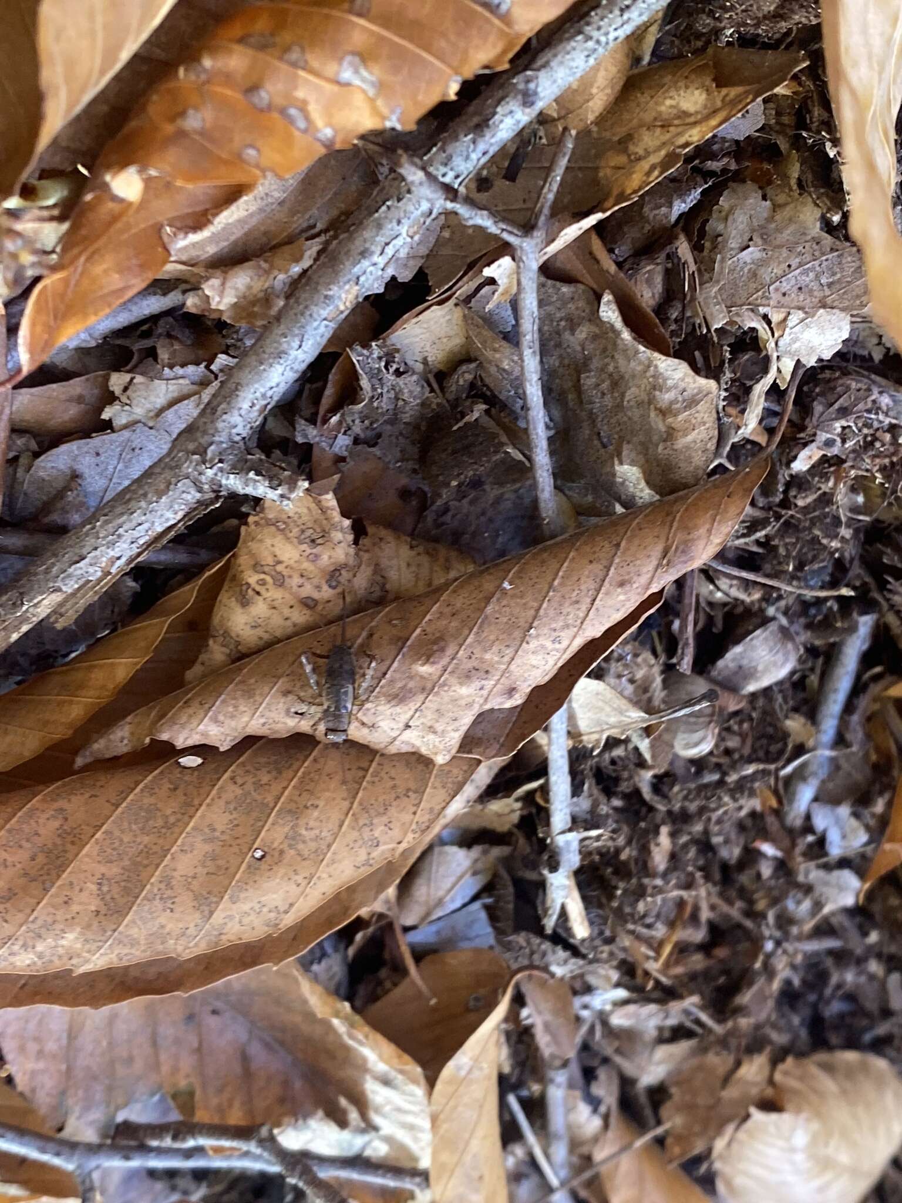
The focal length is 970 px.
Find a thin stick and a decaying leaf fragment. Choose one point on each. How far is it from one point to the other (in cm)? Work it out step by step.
Thin stick: pixel (828, 717), depth ≈ 15.7 cm
Decaying leaf fragment: pixel (460, 637), depth ≈ 11.2 cm
Gap across the image ≈ 6.1 cm
Depth gap = 15.7 - 11.2 = 4.5 cm
Straight-line distance = √(gap across the image² + depth gap²) = √(6.1² + 4.5²) = 7.6 cm
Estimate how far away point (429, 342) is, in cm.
12.0
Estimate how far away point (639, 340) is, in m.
0.117
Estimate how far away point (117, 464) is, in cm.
12.1
